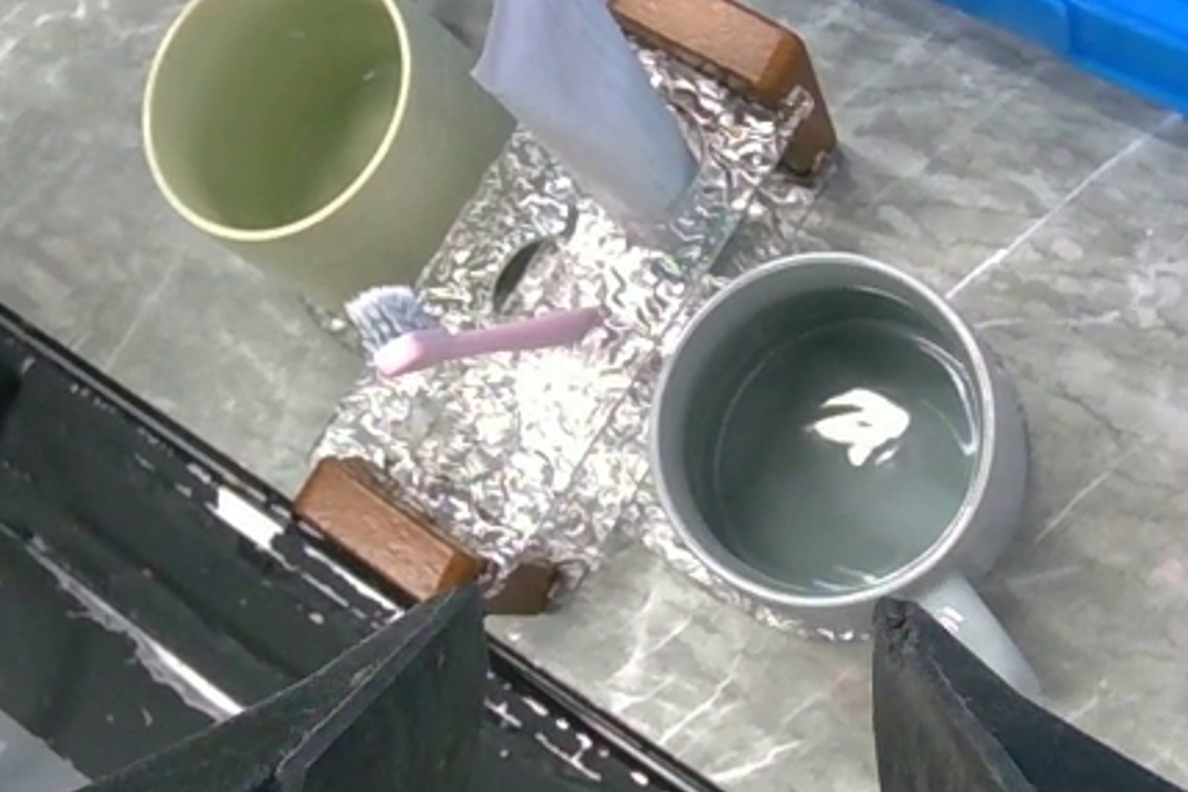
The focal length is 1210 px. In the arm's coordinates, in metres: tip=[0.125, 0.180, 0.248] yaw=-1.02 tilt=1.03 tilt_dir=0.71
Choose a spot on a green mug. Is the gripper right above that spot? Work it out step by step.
Green mug: at (325, 126)
Going straight down, the gripper lands at: (903, 627)
Gap right in the picture ≈ -0.203 m
Gap up in the picture ≈ 0.180 m
Picture right, in the arm's axes = (cos(yaw), sin(yaw)) = (cos(-1.02), sin(-1.02)) = (0.523, -0.852)
Picture up, in the arm's axes = (-sin(yaw), cos(yaw)) = (0.852, 0.523)
Move = gap right · picture right + gap up · picture up = -0.203 · (0.523, -0.852) + 0.180 · (0.852, 0.523) = (0.047, 0.267) m
New position = tip + move = (0.125, 0.180) + (0.047, 0.267) = (0.172, 0.447) m
Length of the move = √(0.047² + 0.267²) = 0.271 m
Lined up (within 0.02 m)? 0.271 ≥ 0.02, so no
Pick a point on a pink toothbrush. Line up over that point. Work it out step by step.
Pink toothbrush: at (405, 339)
Going straight down, the gripper lands at: (903, 627)
Gap right in the picture ≈ -0.071 m
Gap up in the picture ≈ 0.053 m
Picture right, in the arm's axes = (cos(yaw), sin(yaw)) = (cos(-1.02), sin(-1.02)) = (0.523, -0.852)
Picture up, in the arm's axes = (-sin(yaw), cos(yaw)) = (0.852, 0.523)
Move = gap right · picture right + gap up · picture up = -0.071 · (0.523, -0.852) + 0.053 · (0.852, 0.523) = (0.008, 0.088) m
New position = tip + move = (0.125, 0.180) + (0.008, 0.088) = (0.133, 0.268) m
Length of the move = √(0.008² + 0.088²) = 0.088 m
Lined up to begin with (within 0.02 m)? 0.088 ≥ 0.02, so no
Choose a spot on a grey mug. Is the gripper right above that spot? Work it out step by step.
Grey mug: at (837, 441)
Going straight down, the gripper lands at: (903, 627)
Gap right in the picture ≈ -0.018 m
Gap up in the picture ≈ 0.058 m
Picture right, in the arm's axes = (cos(yaw), sin(yaw)) = (cos(-1.02), sin(-1.02)) = (0.523, -0.852)
Picture up, in the arm's axes = (-sin(yaw), cos(yaw)) = (0.852, 0.523)
Move = gap right · picture right + gap up · picture up = -0.018 · (0.523, -0.852) + 0.058 · (0.852, 0.523) = (0.040, 0.046) m
New position = tip + move = (0.125, 0.180) + (0.040, 0.046) = (0.165, 0.226) m
Length of the move = √(0.040² + 0.046²) = 0.061 m
Lined up (within 0.02 m)? 0.061 ≥ 0.02, so no
